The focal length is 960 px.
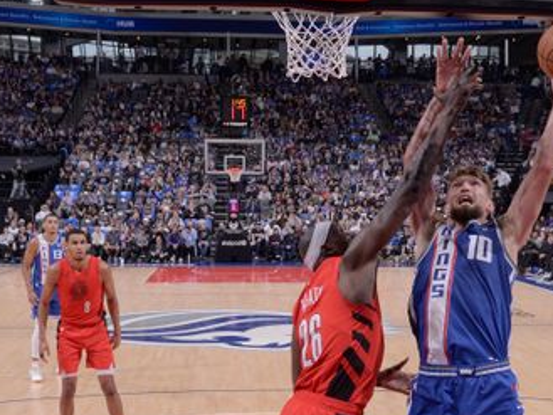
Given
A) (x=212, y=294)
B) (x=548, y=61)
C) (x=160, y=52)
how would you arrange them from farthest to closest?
1. (x=160, y=52)
2. (x=212, y=294)
3. (x=548, y=61)

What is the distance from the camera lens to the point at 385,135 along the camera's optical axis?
122 feet

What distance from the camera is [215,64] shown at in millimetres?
41313

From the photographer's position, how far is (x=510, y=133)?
35.6 m

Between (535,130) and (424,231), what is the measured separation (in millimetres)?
33083

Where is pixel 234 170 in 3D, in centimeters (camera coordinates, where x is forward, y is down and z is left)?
(3183, -118, 136)

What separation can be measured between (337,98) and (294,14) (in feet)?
98.8

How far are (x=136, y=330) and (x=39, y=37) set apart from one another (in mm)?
32045

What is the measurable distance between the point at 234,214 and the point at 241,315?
1454 cm

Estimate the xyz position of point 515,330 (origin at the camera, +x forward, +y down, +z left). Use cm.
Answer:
(1506, 195, -381)

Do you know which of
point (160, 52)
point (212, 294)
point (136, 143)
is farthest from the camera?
point (160, 52)

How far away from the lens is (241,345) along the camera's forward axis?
1329 centimetres

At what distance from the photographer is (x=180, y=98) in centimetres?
3849

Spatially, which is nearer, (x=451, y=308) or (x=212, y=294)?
(x=451, y=308)

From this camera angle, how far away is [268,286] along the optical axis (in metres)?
21.3

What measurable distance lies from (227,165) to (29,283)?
71.9ft

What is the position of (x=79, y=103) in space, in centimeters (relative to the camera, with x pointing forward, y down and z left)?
(3921, -409, 780)

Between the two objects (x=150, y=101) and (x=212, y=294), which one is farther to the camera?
(x=150, y=101)

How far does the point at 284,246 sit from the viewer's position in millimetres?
28528

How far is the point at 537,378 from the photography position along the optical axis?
10.9 m

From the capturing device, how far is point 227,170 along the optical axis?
105ft

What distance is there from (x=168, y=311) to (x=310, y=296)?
43.5 ft

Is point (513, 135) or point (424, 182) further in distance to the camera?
point (513, 135)
